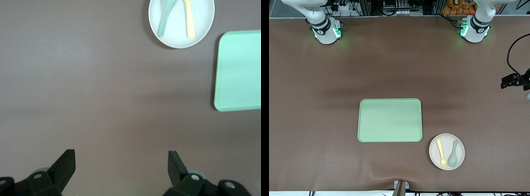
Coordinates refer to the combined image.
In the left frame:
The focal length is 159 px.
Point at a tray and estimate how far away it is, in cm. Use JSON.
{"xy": [240, 75], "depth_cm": 54.1}
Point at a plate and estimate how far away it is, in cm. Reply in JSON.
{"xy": [179, 37], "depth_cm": 50.0}
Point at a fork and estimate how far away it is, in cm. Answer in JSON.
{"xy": [188, 18], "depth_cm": 48.5}
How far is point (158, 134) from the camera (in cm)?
57.7
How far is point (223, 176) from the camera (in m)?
0.639
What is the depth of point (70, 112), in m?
0.537
